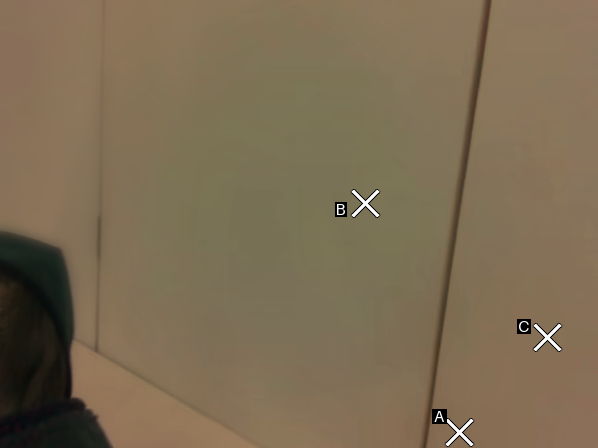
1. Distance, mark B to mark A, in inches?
6.1 in.
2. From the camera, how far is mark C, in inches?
12.5 in.
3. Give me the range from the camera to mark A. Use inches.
14.1 in.
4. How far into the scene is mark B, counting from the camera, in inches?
14.7 in.
